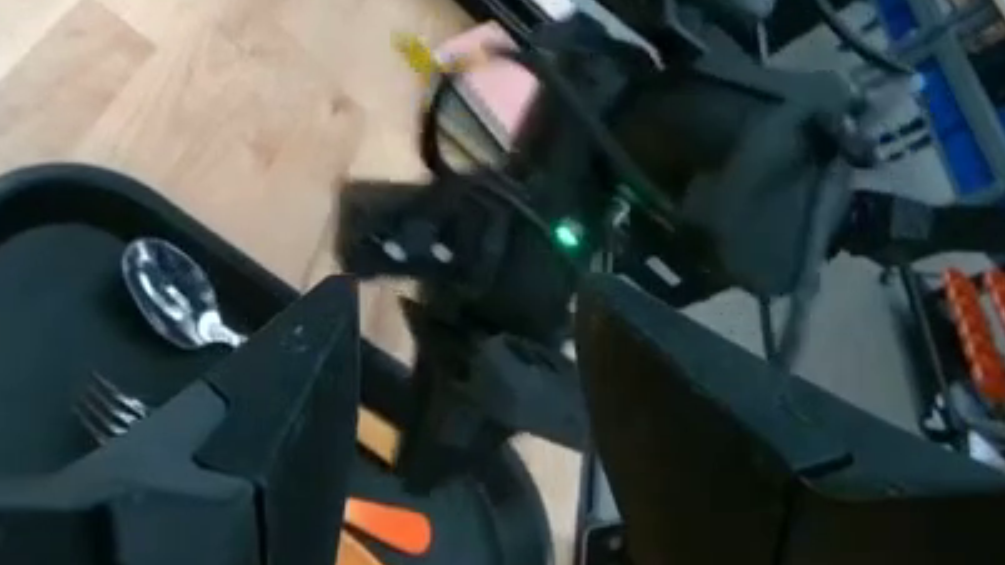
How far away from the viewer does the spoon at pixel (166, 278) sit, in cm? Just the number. 38.6
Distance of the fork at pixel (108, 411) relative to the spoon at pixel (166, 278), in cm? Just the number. 6.6
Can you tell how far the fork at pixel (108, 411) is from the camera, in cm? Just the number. 34.9
